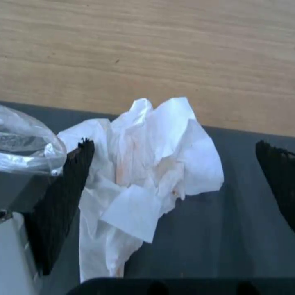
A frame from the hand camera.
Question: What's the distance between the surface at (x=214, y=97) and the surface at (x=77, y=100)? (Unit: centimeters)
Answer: Around 11.7cm, point to point.

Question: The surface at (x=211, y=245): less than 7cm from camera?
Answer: no

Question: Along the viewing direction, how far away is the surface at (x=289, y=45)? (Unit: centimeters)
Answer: The camera is 24.0cm from the surface at (x=289, y=45).

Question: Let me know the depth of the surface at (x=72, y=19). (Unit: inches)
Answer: Close to 8.2in.

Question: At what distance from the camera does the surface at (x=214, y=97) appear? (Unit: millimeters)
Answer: It's 178mm away.

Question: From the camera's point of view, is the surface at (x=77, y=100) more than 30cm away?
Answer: no

